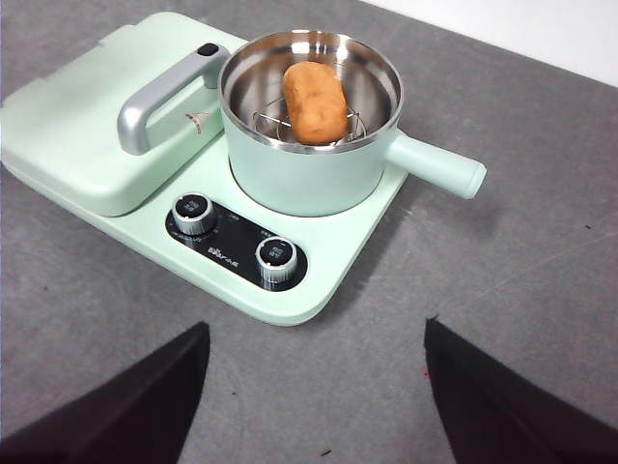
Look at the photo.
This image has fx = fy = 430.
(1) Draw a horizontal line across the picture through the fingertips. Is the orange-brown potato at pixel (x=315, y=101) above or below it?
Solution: The orange-brown potato at pixel (x=315, y=101) appears above the fingertips in the picture.
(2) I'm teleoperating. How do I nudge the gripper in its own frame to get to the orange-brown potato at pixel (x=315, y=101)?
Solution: You'd move 0.2 centimeters left, 4.1 centimeters up and 27.1 centimeters forward.
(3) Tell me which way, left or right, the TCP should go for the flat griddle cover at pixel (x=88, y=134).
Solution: That's left.
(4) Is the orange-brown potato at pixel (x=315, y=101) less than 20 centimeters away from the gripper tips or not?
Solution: no
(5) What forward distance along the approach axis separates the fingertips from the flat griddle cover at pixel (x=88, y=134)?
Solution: That'd be 28.8 centimeters.
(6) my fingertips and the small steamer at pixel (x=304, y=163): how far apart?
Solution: That's about 22.8 centimeters.
